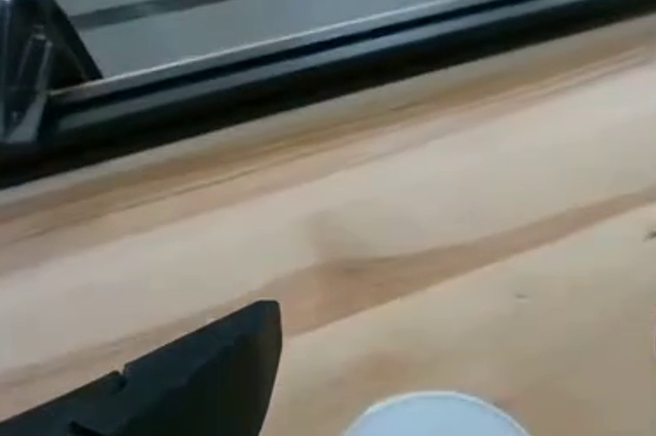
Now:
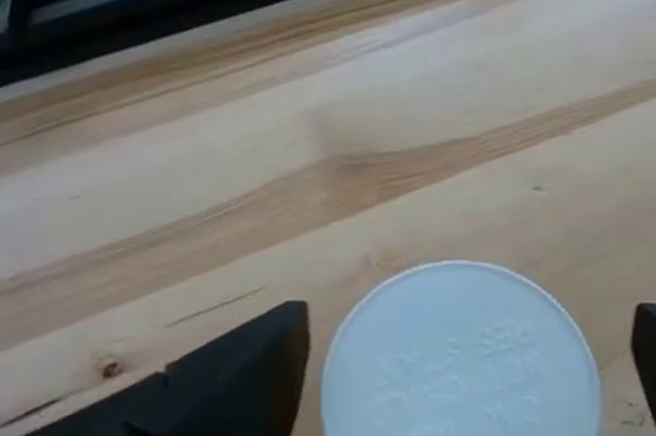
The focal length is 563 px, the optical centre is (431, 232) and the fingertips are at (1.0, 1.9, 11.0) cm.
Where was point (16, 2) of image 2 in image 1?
[46, 113]
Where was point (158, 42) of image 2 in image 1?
[172, 146]
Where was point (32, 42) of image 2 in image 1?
[56, 147]
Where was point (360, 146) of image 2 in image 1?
[357, 250]
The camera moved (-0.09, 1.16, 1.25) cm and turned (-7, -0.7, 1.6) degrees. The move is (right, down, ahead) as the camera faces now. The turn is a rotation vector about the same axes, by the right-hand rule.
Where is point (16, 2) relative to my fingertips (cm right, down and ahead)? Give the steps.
Match in image 1: (46, 113)
Lens distortion: small
With the camera's turn undone = (46, 113) rotated by (7, 0.7, -1.6) degrees = (39, 51)
Disparity in y = 51 − 2 = 49 px
Pixels from centre = 51 − 232 = -181 px
Depth = (focal length × move down − pixels from centre × move ahead) / disparity = (563 × 1.16 − (-181) × 1.25) / 49 = (653.08 − (-226.25)) / 49 = 879.33 / 49 = 17.9 cm
Right of the camera ≈ -13.4 cm
Down from the camera ≈ -7.4 cm
Offset = (right, down, depth) − fingertips = (-13.4, -7.4, 17.9) − (1.0, 1.9, 11.0) = (-14.4, -9.3, 6.9) cm
If I closed now, would that point be between the fingertips? no
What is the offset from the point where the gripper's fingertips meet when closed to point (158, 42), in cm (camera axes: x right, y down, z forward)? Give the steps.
Match in image 1: (172, 146)
Lens distortion: small
With the camera's turn undone = (172, 146) rotated by (7, 0.7, -1.6) degrees = (170, 82)
Disparity in y = 82 − 42 = 40 px
Pixels from centre = 82 − 232 = -150 px
Depth = (focal length × move down − pixels from centre × move ahead) / disparity = (563 × 1.16 − (-150) × 1.25) / 40 = (653.08 − (-187.5)) / 40 = 840.58 / 40 = 21.0 cm
Right of the camera ≈ -10.3 cm
Down from the camera ≈ -7.2 cm
Offset = (right, down, depth) − fingertips = (-10.3, -7.2, 21.0) − (1.0, 1.9, 11.0) = (-11.3, -9.1, 10.0) cm
If I closed now, would that point be between the fingertips? no
